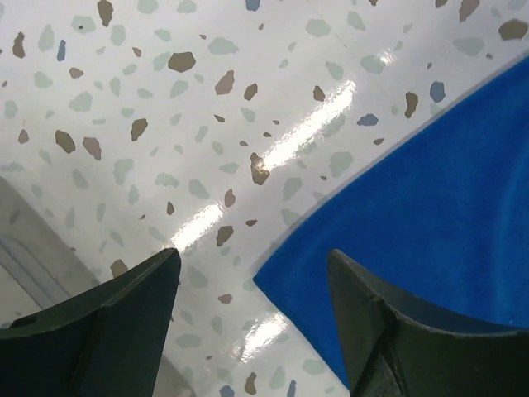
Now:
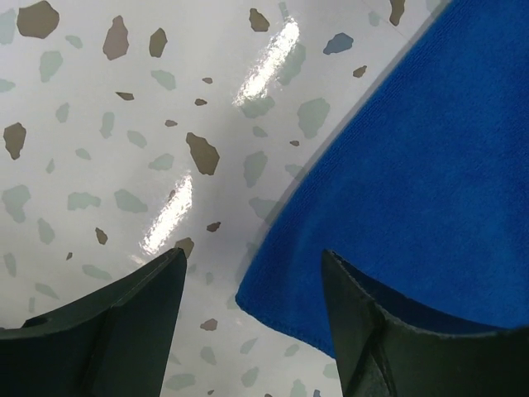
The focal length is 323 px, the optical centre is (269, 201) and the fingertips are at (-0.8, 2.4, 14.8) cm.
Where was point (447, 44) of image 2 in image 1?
[440, 137]
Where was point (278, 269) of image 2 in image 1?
[290, 264]
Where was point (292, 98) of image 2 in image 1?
[329, 147]
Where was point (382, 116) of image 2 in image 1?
[388, 173]
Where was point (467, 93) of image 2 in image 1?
[449, 173]
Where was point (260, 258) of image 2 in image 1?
[279, 254]
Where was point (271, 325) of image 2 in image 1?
[274, 306]
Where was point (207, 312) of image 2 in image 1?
[227, 288]
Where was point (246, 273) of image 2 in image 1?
[265, 263]
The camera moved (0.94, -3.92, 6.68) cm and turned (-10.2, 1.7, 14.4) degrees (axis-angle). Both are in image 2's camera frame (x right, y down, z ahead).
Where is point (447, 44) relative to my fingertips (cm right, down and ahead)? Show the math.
In image 1: (440, 137)
Lens distortion: small
Without the rotation = (440, 137) rotated by (10.2, -1.7, -14.4) degrees = (409, 34)
Disparity in x = 409 − 447 = -38 px
Pixels from centre = 409 − 269 = 140 px
Depth = (focal length × move right − pixels from centre × move ahead) ÷ disparity = (323 × 0.94 − 140 × 6.68) ÷ (-38) = (303.62 − 935.2) ÷ (-38) = -631.58 ÷ (-38) = 16.6 cm
Right of the camera ≈ 9.3 cm
Down from the camera ≈ -8.2 cm
From the fingertips = (right, down, depth) − fingertips = (9.3, -8.2, 16.6) − (-0.8, 2.4, 14.8) = (10.1, -10.6, 1.8) cm
Between the fingers? no
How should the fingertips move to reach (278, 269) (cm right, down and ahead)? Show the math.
In image 1: (290, 264)
Lens distortion: small
Without the rotation = (290, 264) rotated by (10.2, -1.7, -14.4) degrees = (288, 200)
Disparity in y = 200 − 269 = -69 px
Pixels from centre = 200 − 201 = -1 px
Depth = (focal length × move down − pixels from centre × move ahead) ÷ disparity = (323 × (-3.92) − (-1) × 6.68) ÷ (-69) = (-1266.16 − (-6.68)) ÷ (-69) = -1259.48 ÷ (-69) = 18.3 cm
Right of the camera = (x − centre x) × depth ÷ focal length = (278 − 269) × 18.3 ÷ 323 = 0.5 cm
Down from the camera = (y − centre y) × depth ÷ focal length = (269 − 201) × 18.3 ÷ 323 = 3.9 cm
From the fingertips = (right, down, depth) − fingertips = (0.5, 3.9, 18.3) − (-0.8, 2.4, 14.8) = (1.3, 1.5, 3.5) cm
Between the fingers? no
